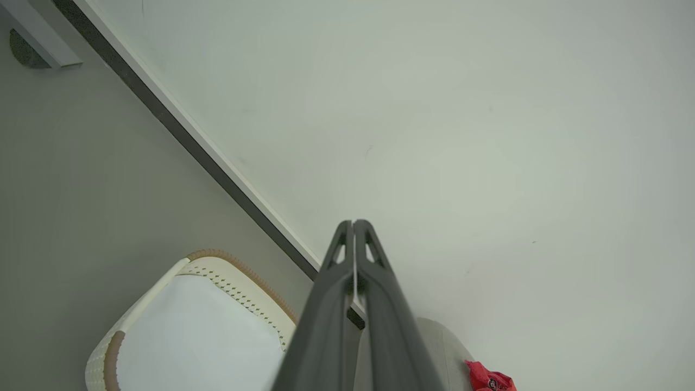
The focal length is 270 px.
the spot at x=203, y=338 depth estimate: 420 mm
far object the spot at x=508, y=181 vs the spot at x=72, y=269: the spot at x=508, y=181
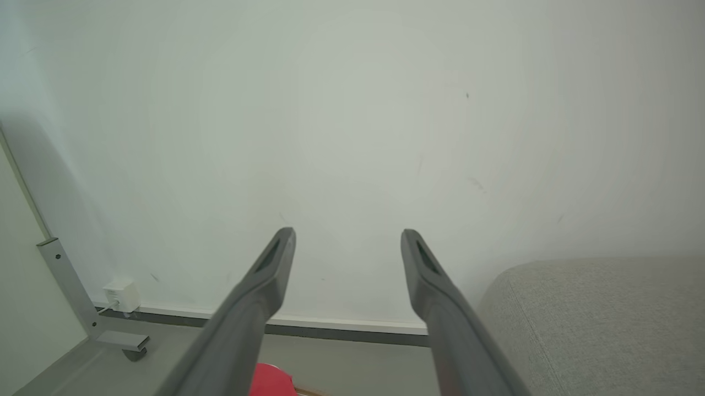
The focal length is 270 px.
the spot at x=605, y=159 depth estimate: 452 mm
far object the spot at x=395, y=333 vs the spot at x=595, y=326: the spot at x=395, y=333
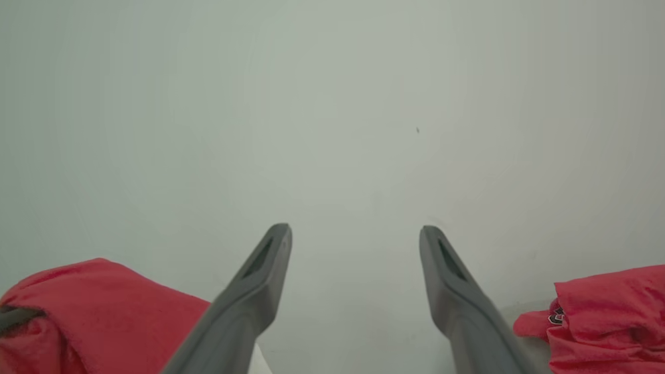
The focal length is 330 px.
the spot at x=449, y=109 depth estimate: 522 mm
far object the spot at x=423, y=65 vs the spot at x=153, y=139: the spot at x=153, y=139
